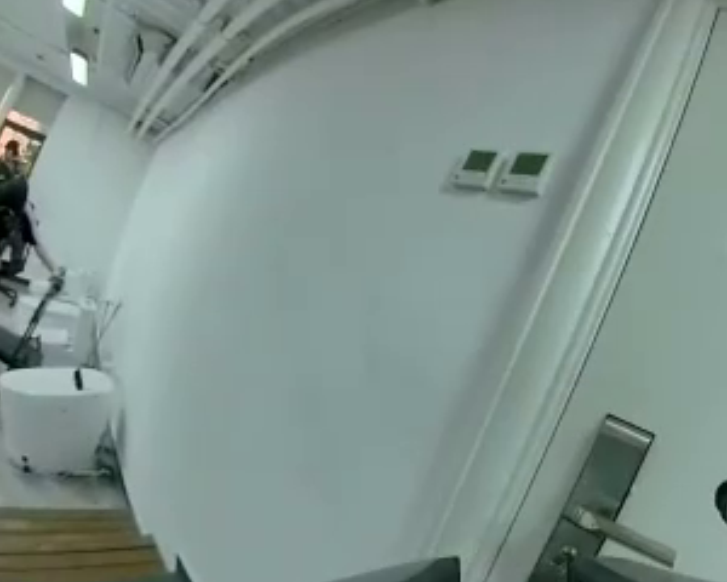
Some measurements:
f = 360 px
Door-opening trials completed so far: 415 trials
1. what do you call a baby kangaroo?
A joey
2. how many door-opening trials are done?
415 trials
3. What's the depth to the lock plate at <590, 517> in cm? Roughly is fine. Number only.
33
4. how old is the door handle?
Can't tell its age from a photo.
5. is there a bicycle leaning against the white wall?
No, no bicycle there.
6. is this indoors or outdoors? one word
Indoors
